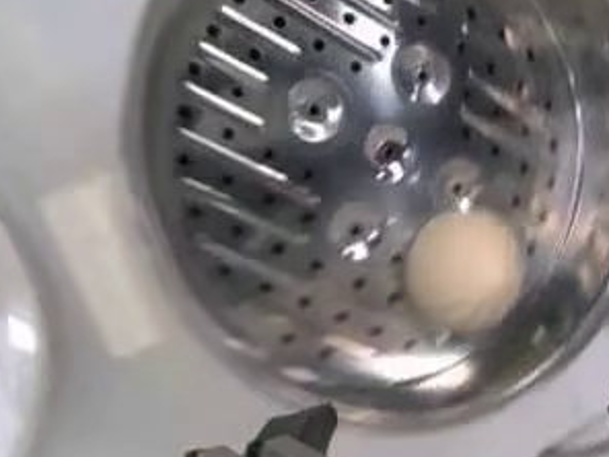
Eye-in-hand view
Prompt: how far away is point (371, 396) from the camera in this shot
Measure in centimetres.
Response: Depth: 35.8 cm.

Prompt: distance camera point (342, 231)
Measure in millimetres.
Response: 404 mm, roughly.

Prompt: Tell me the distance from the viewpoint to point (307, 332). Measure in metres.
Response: Roughly 0.401 m from the viewpoint.

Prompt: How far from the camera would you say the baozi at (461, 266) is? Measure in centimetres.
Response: Estimated at 37.8 cm.

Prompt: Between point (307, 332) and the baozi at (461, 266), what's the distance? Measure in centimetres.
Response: They're about 9.8 cm apart.

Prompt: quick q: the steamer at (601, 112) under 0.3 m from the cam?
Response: No

